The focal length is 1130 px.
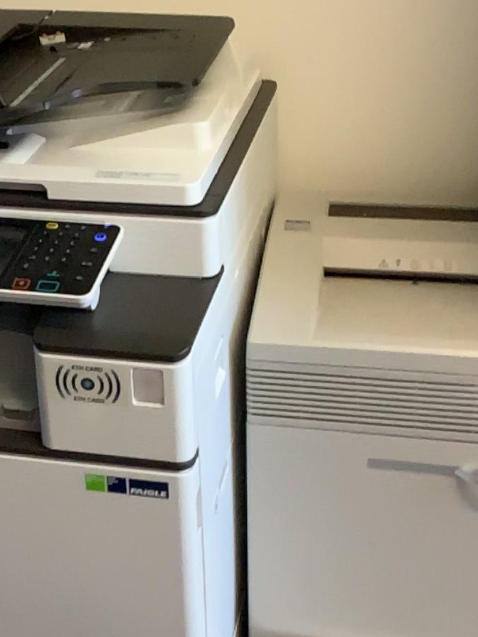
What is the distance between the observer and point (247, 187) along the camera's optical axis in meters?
1.50

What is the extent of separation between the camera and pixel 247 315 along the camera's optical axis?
1.54 meters

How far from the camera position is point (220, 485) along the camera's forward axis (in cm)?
162

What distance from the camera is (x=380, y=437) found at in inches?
60.5

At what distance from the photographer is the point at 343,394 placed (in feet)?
4.97

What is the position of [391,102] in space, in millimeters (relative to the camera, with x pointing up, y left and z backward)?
(344, -242, -1800)

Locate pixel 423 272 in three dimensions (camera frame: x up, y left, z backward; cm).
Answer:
(7, -26, -161)

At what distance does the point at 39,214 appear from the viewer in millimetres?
1368

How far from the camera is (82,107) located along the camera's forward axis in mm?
1559

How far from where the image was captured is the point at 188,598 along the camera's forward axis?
1.50 metres

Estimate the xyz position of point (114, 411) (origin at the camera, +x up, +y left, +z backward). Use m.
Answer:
(-0.11, 0.14, -1.31)

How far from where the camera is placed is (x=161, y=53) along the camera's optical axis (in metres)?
1.71
